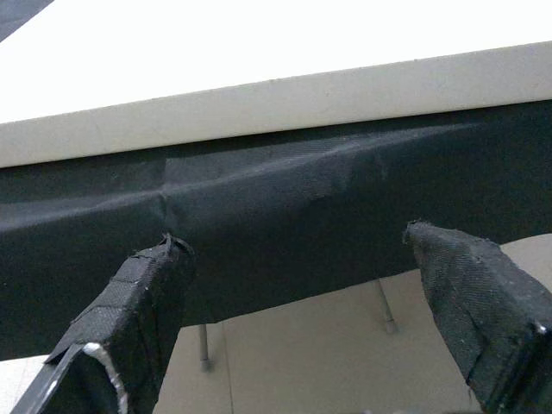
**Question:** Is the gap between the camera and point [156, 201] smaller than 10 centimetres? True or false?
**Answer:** False.

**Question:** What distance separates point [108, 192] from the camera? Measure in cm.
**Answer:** 22.9 centimetres from the camera.

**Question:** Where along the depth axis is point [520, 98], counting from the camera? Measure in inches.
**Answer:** It's roughly 8.3 inches from the lens.

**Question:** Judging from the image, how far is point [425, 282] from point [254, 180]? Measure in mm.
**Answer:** Approximately 137 millimetres.

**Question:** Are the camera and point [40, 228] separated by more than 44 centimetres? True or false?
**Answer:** False.

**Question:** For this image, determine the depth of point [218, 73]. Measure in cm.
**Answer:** Point [218, 73] sits about 23.0 centimetres away.

